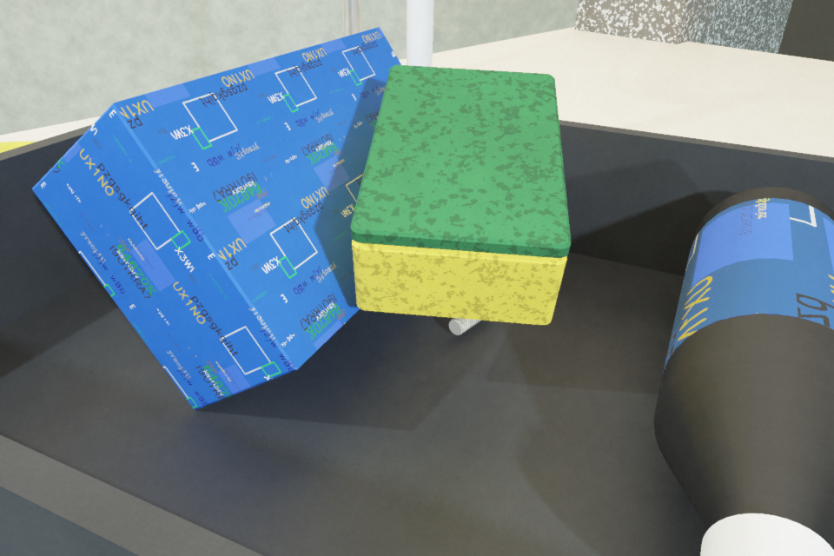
What's farther from the viewpoint: the spot at (314, 528) or the spot at (374, 49)?
It would be the spot at (374, 49).
what is distance of the box at (229, 210) to the camera
Depth: 0.215 m.
what is distance of the sponge at (463, 197) to the camera
Roughly 0.216 m from the viewpoint.
Which one is closer up, the spot at (777, 92) or the spot at (594, 202)?
The closer one is the spot at (594, 202).
i need the depth for the spot at (199, 285)
About 0.215 m from the camera.
